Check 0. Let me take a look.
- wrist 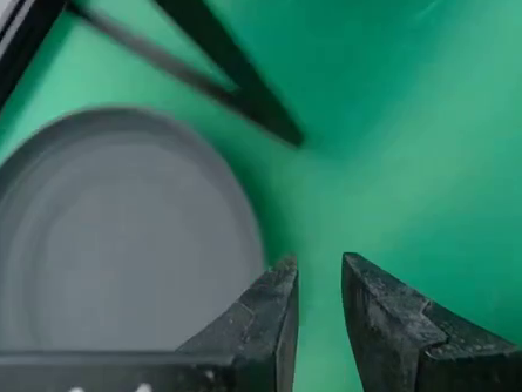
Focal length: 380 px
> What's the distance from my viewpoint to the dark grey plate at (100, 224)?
9.9 inches.
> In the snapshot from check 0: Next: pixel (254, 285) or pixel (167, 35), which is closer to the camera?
Pixel (254, 285).
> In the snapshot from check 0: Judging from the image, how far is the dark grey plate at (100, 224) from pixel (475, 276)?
8.7 inches.
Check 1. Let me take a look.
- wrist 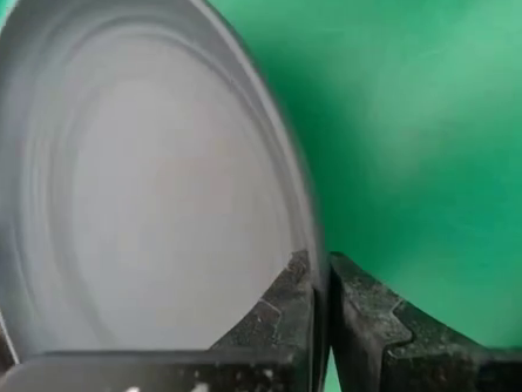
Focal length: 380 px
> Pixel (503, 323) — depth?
5.4 inches.
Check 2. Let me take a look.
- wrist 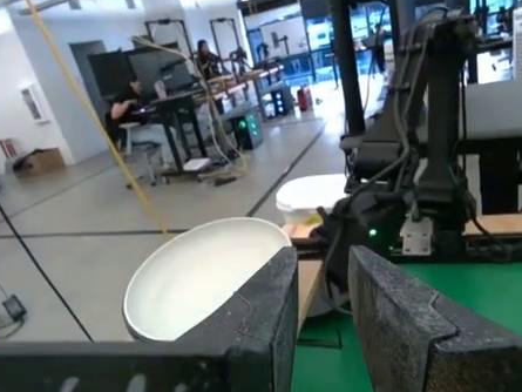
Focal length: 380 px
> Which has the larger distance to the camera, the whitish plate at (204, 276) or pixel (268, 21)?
Pixel (268, 21).
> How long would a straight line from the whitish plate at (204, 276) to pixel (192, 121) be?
161.5 inches.
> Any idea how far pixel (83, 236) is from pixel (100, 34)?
147.6 inches.
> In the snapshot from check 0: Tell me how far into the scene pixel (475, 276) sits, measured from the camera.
6.7 inches.
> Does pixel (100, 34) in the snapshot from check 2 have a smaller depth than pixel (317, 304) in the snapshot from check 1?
No.
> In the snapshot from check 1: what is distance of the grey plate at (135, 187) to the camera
6.4 inches.
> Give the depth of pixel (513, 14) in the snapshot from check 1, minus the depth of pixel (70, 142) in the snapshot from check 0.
-5.6 inches.
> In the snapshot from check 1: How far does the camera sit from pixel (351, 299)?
2.9 inches.
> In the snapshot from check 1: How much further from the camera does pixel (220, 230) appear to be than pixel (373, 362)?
3.3 inches.
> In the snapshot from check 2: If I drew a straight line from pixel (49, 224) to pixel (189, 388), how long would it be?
183.6 inches.
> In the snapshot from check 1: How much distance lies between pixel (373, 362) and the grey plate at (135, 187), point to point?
5.1 inches.
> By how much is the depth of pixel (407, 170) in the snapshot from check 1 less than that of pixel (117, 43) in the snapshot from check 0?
4.6 inches.
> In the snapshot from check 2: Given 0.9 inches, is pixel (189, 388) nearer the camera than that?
No.
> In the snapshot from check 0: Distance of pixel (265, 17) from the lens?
8.9 inches.
